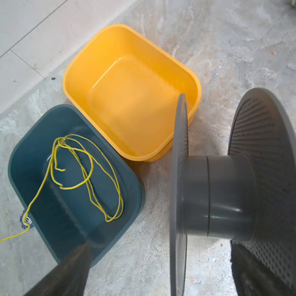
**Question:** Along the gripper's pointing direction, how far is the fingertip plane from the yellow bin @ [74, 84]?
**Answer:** Approx. 29.3cm.

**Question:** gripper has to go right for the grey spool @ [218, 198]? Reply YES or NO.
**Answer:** YES

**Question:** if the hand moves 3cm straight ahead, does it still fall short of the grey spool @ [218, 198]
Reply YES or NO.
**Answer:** YES

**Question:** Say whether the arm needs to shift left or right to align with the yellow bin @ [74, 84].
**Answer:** Confirmed: left.

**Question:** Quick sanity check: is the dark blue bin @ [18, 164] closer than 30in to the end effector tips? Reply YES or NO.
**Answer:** YES

